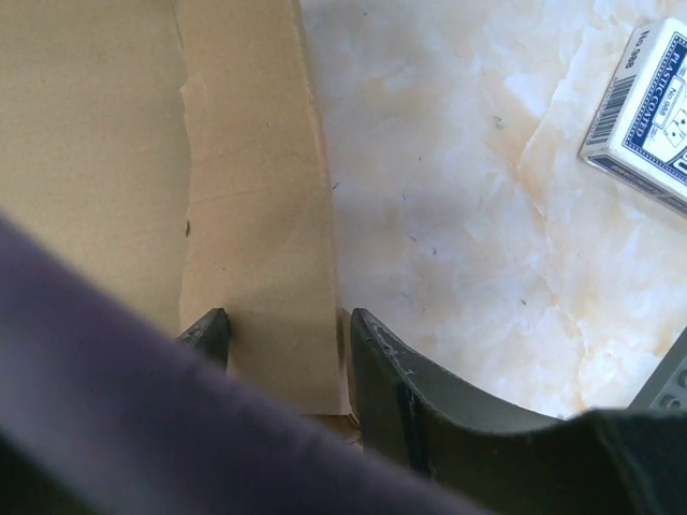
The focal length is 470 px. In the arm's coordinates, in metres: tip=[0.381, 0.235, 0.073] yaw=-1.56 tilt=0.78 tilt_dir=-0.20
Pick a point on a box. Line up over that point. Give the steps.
Box: pixel (670, 138)
Going straight down, the gripper lands at: (266, 293)
Error right in the image ≈ 0.182 m
Error up in the image ≈ 0.070 m
Image right, in the arm's axes = (cos(yaw), sin(yaw)) = (cos(-1.56), sin(-1.56)) = (0.011, -1.000)
Image up, in the arm's axes = (-sin(yaw), cos(yaw)) = (1.000, 0.011)
Move = error right × image right + error up × image up = 0.182 × (0.011, -1.000) + 0.070 × (1.000, 0.011) = (0.072, -0.181) m
Goal = tip + move = (0.381, 0.235) + (0.072, -0.181) = (0.453, 0.054) m
Distance to move = √(0.072² + (-0.181)²) = 0.195 m
Lined up before moving (within 0.02 m)? 0.195 ≥ 0.02, so no
